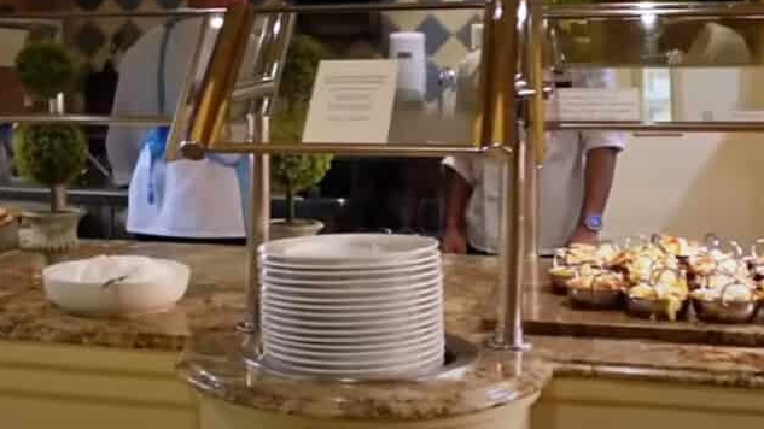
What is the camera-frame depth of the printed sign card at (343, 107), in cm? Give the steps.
Edges: (308, 102), (394, 102)
Real size across the view ≈ 13.1 cm
Apparent size = 394 - 308 = 86 px
Focal length ≈ 1150 px
Distance from the camera = focal length · real size / apparent size = 1150 · 13.1 / 86 = 175.2 cm
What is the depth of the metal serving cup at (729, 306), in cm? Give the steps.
Edges: (693, 303), (758, 303)
Real size across the view ≈ 9.9 cm
Apparent size = 758 - 693 = 65 px
Distance from the camera = focal length · real size / apparent size = 1150 · 9.9 / 65 = 175.2 cm
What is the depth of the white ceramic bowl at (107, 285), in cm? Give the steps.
Edges: (41, 284), (190, 284)
Real size across the view ≈ 25.1 cm
Apparent size = 190 - 41 = 149 px
Distance from the camera = focal length · real size / apparent size = 1150 · 25.1 / 149 = 193.7 cm
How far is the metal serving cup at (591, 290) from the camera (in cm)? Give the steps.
Edges: (566, 291), (623, 291)
Real size across the view ≈ 9.2 cm
Apparent size = 623 - 566 = 57 px
Distance from the camera = focal length · real size / apparent size = 1150 · 9.2 / 57 = 185.6 cm
